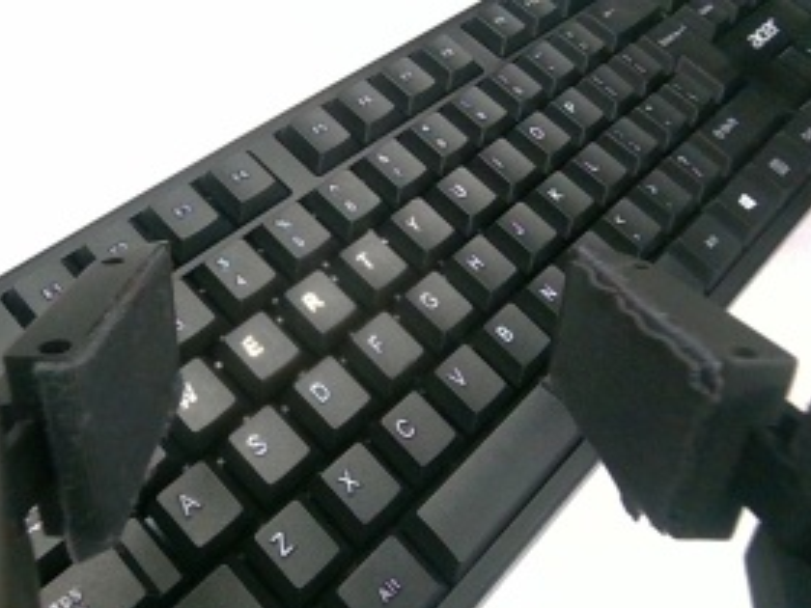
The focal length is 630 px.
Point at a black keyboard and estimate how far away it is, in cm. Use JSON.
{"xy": [641, 128], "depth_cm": 20.2}
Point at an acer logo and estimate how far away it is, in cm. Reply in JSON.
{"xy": [769, 30], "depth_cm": 24.3}
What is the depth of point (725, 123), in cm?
20.8
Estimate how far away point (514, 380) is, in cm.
15.6
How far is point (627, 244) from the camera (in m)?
0.18
